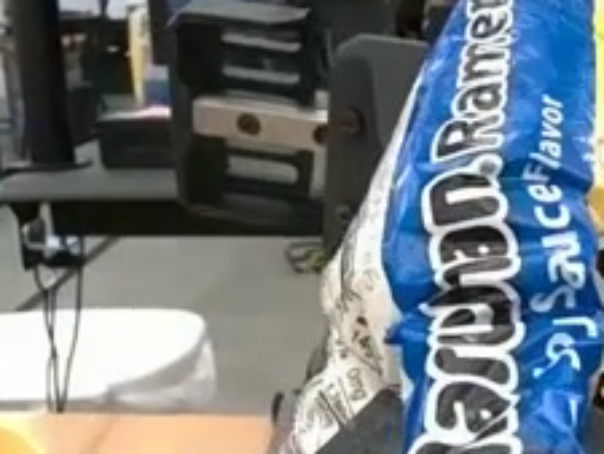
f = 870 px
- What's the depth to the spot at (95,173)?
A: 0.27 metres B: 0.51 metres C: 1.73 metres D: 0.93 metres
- D: 0.93 metres
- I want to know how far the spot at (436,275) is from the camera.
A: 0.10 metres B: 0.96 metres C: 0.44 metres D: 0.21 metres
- A: 0.10 metres
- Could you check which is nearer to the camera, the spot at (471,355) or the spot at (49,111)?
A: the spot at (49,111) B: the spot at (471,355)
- B: the spot at (471,355)
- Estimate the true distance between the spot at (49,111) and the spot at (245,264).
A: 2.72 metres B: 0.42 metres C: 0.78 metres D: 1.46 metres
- A: 2.72 metres
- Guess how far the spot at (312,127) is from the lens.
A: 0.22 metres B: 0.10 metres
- A: 0.22 metres
